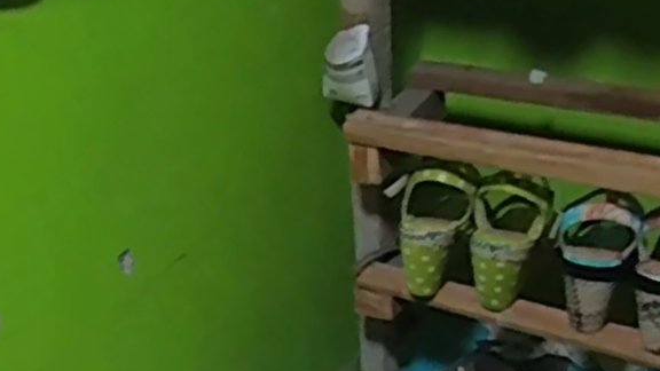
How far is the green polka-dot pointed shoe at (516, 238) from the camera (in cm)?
91.7
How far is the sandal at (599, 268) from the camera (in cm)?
86.7
